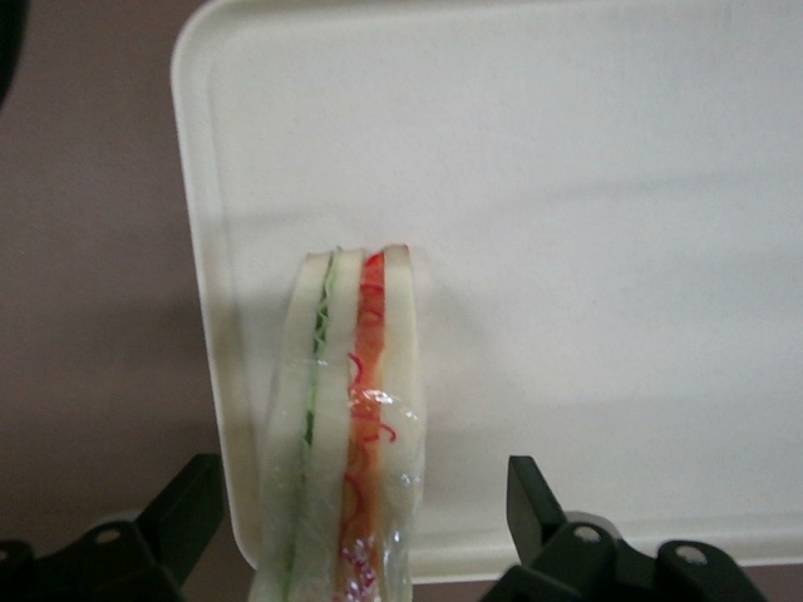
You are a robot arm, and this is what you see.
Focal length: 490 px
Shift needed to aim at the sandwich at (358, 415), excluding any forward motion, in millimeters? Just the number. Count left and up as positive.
[+4, +16]
